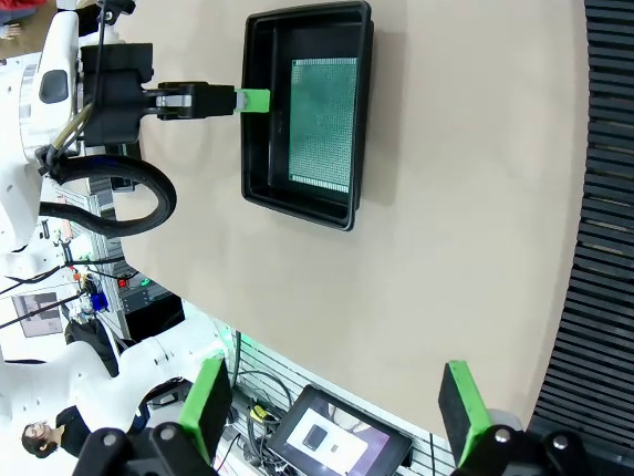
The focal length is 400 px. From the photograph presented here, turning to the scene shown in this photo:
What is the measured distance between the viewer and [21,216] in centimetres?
28.8

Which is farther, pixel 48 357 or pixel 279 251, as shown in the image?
pixel 48 357

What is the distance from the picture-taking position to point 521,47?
225 mm

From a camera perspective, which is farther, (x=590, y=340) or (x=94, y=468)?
(x=590, y=340)

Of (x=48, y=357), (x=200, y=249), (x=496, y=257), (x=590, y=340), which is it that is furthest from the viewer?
(x=48, y=357)

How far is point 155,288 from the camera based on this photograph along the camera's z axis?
1.978 meters

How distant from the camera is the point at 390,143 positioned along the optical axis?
0.323 m

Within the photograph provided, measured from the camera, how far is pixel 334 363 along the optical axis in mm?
451

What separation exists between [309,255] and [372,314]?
0.096 meters

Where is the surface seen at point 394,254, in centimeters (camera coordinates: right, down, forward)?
(7.0, 1.4, 35.1)

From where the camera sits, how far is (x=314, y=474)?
1.963 ft

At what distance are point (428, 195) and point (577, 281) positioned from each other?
0.136 meters

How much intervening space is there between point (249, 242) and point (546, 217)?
35.9cm

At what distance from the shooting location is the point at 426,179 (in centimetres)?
30.9

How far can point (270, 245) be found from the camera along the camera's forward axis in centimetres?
47.5

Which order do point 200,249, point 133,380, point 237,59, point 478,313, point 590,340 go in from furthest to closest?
point 133,380 → point 200,249 → point 237,59 → point 478,313 → point 590,340

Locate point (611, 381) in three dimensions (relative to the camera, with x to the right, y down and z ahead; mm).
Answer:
(207, 98, 210)

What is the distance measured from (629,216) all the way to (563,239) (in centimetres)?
5.8

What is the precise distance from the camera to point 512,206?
26.3 cm

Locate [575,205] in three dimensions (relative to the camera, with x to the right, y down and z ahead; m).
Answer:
(0.176, -0.025, 0.229)

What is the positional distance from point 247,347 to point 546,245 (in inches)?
29.21

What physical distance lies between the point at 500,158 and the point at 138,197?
684 mm

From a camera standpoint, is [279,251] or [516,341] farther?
[279,251]
